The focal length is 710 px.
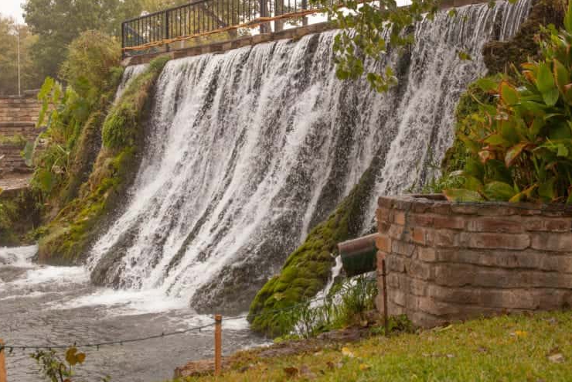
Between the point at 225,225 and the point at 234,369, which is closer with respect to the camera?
the point at 234,369

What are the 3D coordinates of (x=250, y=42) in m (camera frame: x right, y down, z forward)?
(-0.73, -3.09, 14.62)

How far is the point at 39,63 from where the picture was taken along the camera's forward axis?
122 ft

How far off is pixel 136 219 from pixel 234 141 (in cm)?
230

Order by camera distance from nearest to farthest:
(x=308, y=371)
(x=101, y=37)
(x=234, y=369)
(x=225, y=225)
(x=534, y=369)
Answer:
(x=534, y=369), (x=308, y=371), (x=234, y=369), (x=225, y=225), (x=101, y=37)

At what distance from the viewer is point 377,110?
982 cm

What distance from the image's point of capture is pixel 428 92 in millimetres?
9240

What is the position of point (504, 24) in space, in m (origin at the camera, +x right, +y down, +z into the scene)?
(2.67, -2.05, 8.81)

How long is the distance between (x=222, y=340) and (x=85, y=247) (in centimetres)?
636

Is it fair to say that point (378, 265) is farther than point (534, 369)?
Yes

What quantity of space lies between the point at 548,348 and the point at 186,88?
11.7 meters

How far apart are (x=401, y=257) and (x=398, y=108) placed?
4612 mm

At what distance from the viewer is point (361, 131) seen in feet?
32.6

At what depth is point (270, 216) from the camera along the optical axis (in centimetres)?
992

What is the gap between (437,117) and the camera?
29.3ft

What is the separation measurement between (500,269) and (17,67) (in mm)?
38779

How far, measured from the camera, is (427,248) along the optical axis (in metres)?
4.97

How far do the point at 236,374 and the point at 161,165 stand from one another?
989cm

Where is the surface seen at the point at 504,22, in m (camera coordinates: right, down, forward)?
(2.68, -2.07, 8.82)

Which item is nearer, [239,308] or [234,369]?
[234,369]

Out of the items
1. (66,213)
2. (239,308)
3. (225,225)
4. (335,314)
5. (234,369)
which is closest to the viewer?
(234,369)

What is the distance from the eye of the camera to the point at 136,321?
28.1 ft

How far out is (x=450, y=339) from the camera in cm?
431
